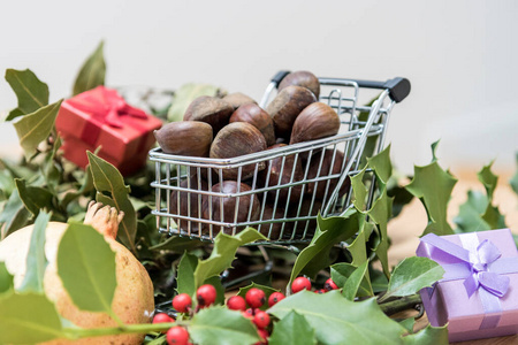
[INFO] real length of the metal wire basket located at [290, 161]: 14.2 cm.
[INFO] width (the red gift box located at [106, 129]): 4.8 cm.
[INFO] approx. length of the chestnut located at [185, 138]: 2.7 cm.
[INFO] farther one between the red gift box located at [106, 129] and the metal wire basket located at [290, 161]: The red gift box.
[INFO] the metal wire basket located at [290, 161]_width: 7.5 cm.
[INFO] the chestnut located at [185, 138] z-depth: 44.0 cm.
